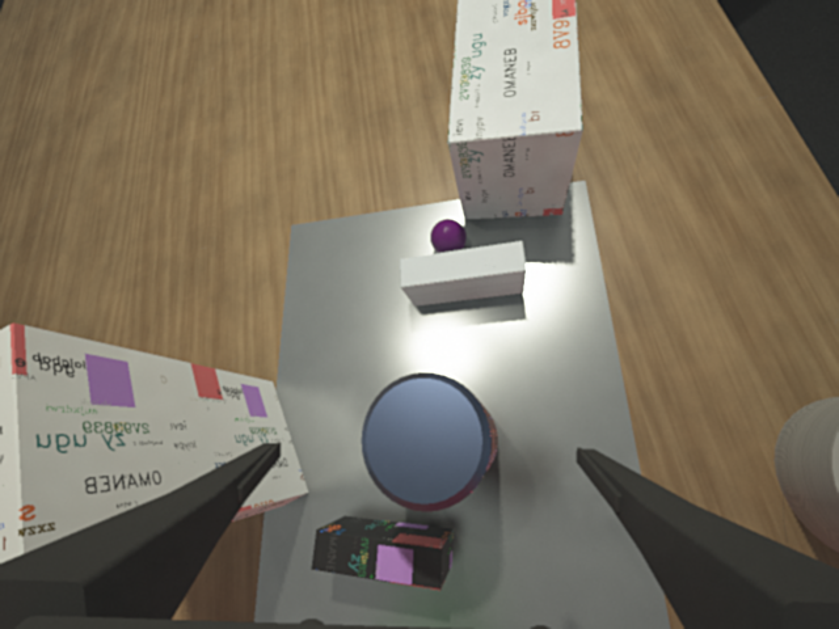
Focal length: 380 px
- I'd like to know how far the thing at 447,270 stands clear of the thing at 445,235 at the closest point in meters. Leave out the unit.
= 0.013
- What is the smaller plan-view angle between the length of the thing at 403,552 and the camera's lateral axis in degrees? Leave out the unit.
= 4
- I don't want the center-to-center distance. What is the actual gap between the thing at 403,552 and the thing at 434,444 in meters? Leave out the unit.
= 0.031
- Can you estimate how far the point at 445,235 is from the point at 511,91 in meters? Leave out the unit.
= 0.113
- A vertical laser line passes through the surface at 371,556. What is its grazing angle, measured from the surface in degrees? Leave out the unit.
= 90
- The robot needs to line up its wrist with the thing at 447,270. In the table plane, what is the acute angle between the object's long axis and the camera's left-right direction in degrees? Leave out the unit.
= 3
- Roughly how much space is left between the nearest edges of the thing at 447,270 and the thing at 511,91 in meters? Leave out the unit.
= 0.049
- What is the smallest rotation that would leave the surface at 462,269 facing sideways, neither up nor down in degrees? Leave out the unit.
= 90
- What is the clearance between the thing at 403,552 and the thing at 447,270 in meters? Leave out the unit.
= 0.173
